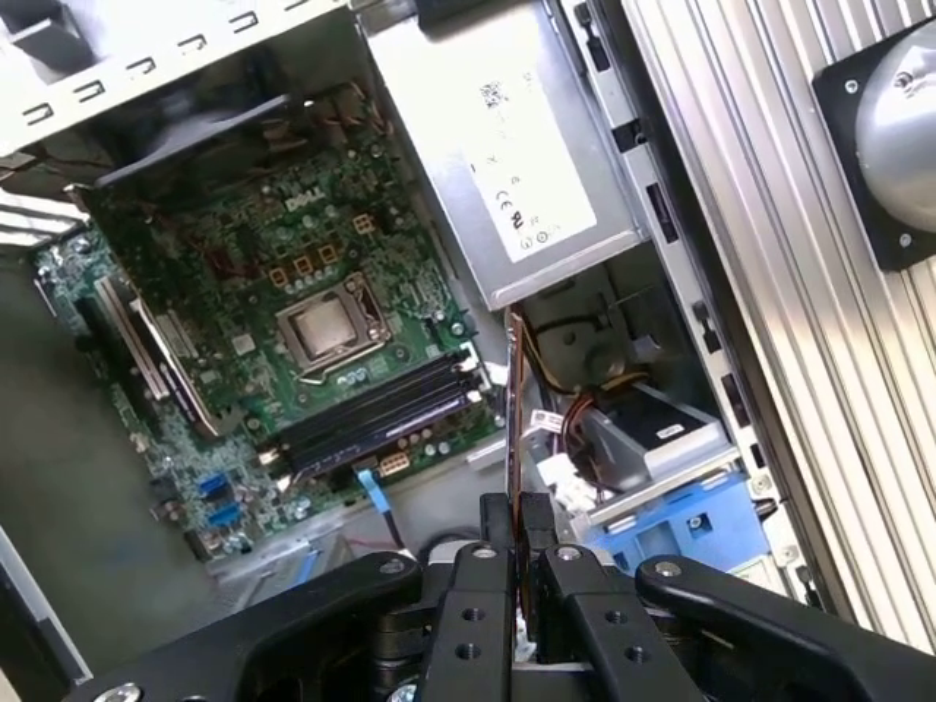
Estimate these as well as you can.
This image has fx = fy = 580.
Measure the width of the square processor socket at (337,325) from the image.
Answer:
Maybe 67 mm.
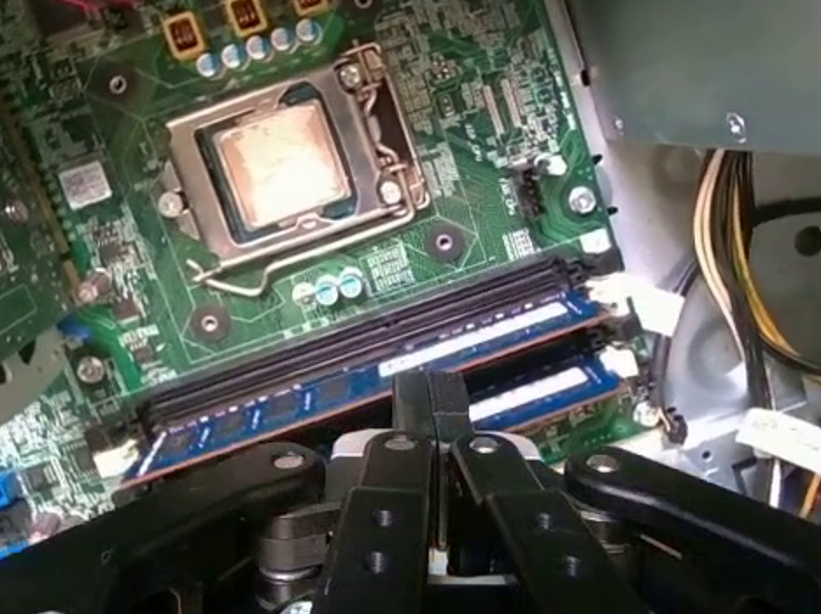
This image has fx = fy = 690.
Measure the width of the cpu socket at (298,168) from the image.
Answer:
Maybe 50 mm.
